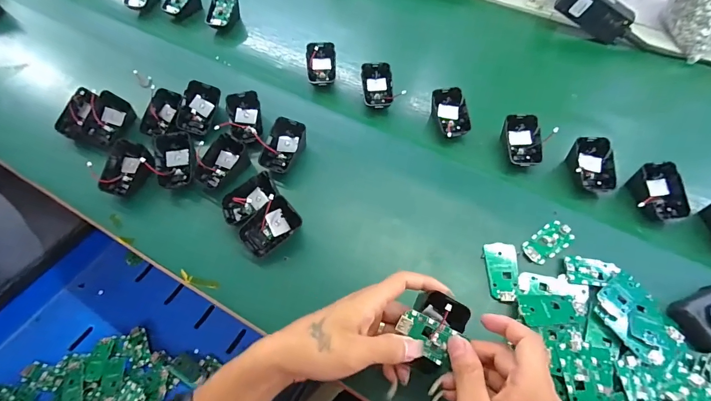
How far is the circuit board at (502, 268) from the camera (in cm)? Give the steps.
Edges: (498, 242), (504, 302)
Actual size ≈ 6.6 cm
Size in the image = √((504 - 498)² + (302 - 242)²) = 60 px
Focal length ≈ 350 px
Distance = focal length · actual size / size in the image = 350 · 6.6 / 60 = 38.5 cm
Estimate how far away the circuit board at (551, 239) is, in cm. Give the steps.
Edges: (526, 257), (570, 226)
Actual size ≈ 6.1 cm
Size in the image = √((570 - 526)² + (257 - 226)²) = 54 px
Distance = focal length · actual size / size in the image = 350 · 6.1 / 54 = 39.5 cm
